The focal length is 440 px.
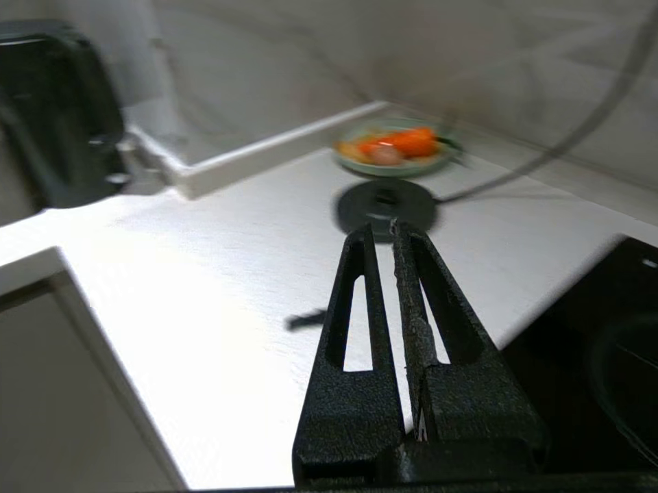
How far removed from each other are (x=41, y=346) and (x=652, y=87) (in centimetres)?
79.5

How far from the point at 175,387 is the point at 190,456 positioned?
0.233ft

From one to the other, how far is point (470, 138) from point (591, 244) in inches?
10.66

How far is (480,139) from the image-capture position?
0.69 meters

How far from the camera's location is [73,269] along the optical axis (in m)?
0.54

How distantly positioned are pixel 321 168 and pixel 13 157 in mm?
429

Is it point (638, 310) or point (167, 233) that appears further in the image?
point (167, 233)

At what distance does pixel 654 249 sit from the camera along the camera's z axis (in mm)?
484

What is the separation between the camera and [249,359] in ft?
1.37

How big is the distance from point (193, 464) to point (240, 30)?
523 millimetres

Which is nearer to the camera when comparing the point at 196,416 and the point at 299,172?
the point at 196,416

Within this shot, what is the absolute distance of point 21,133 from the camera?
0.60 m

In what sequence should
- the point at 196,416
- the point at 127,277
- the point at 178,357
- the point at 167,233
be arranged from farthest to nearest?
the point at 167,233 > the point at 127,277 > the point at 178,357 > the point at 196,416

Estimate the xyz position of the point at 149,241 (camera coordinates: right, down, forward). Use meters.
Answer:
(-0.230, -0.006, 0.580)

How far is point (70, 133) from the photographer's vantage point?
613 mm

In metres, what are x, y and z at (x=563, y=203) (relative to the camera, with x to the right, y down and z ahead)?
(0.313, -0.057, 0.573)

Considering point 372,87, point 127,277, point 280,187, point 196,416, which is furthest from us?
point 372,87

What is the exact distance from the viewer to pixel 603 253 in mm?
487

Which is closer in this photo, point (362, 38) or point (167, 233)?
point (167, 233)

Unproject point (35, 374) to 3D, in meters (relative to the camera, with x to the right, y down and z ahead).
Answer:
(-0.382, 0.168, 0.595)

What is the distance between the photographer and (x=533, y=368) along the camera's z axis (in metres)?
0.38

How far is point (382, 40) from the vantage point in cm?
75.1

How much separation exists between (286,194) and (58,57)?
325mm
